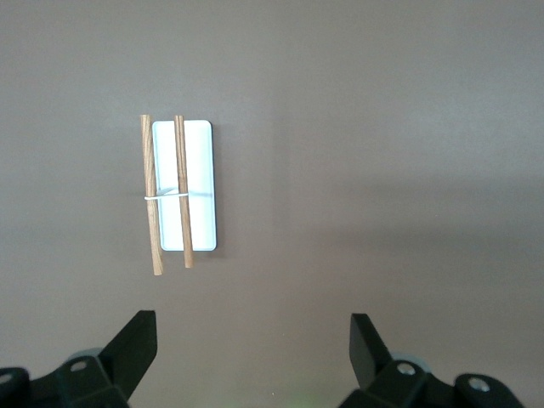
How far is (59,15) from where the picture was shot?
564mm

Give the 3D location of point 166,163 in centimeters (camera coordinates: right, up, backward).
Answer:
(-19.6, 8.0, -59.5)

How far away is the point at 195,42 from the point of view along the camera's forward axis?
564 millimetres

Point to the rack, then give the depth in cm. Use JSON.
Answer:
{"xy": [181, 195], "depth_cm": 51.3}

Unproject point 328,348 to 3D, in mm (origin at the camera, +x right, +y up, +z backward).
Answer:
(107, -279, -652)

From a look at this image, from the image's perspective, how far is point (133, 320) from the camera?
0.446ft

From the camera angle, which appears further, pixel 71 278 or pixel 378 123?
pixel 71 278

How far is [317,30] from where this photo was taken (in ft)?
1.817

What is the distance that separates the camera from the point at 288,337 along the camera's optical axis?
65.1cm

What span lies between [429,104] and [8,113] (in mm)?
755

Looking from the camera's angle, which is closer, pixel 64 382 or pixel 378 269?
pixel 64 382

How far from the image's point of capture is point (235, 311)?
646 millimetres

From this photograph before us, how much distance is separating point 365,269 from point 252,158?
29.8cm

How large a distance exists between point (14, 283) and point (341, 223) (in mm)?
655

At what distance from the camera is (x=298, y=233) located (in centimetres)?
61.5

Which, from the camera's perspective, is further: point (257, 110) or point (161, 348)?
point (161, 348)

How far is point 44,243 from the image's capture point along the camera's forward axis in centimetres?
63.7

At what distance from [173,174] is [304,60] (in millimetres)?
305
